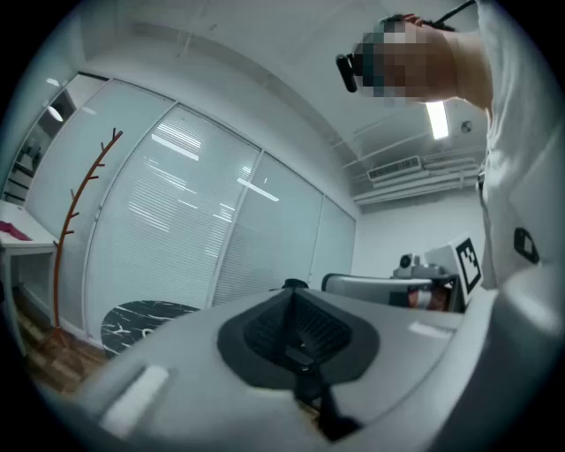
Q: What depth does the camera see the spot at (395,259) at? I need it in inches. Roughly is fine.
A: 76 inches
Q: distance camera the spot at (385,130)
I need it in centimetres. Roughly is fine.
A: 158 centimetres
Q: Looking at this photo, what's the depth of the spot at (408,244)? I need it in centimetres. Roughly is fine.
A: 186 centimetres
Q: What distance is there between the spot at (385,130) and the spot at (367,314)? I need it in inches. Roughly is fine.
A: 106 inches
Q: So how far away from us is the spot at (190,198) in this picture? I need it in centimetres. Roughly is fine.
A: 97 centimetres
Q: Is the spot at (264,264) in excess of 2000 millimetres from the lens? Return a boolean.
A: false
